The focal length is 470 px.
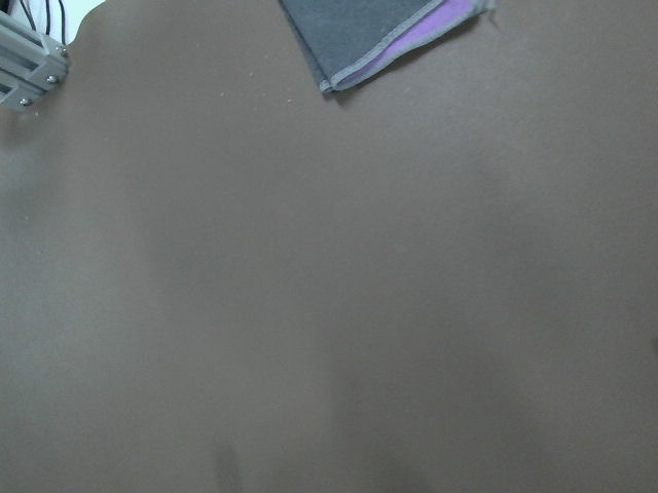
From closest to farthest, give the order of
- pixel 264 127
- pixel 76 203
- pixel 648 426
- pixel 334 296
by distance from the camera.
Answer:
1. pixel 648 426
2. pixel 334 296
3. pixel 264 127
4. pixel 76 203

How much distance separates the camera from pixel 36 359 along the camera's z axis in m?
0.392

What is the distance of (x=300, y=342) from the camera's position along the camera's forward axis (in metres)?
0.318

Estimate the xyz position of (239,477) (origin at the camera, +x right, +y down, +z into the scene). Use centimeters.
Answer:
(-6.1, 15.8, 32.1)

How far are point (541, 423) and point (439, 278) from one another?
98 millimetres

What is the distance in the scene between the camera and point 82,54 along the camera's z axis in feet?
1.365

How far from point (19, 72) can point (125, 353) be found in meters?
0.247

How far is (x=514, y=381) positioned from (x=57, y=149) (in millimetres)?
405

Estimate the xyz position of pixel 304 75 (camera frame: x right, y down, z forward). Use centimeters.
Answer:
(-1.8, -12.2, 34.2)

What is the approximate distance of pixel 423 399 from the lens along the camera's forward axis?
288mm

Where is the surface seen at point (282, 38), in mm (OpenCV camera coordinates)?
(-35, -153, 352)

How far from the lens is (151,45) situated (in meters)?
0.392

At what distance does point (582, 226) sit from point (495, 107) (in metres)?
0.089

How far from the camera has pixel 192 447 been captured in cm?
33.5

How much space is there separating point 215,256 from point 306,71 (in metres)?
0.150

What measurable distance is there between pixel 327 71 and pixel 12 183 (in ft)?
1.010

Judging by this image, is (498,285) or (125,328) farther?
(125,328)

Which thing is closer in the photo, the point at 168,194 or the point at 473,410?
the point at 473,410

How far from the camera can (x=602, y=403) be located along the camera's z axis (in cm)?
25.6

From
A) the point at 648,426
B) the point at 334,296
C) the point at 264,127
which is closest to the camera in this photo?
the point at 648,426

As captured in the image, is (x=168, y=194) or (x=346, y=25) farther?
(x=168, y=194)

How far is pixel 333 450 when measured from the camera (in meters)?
0.302

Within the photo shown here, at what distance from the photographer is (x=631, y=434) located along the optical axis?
0.250 meters
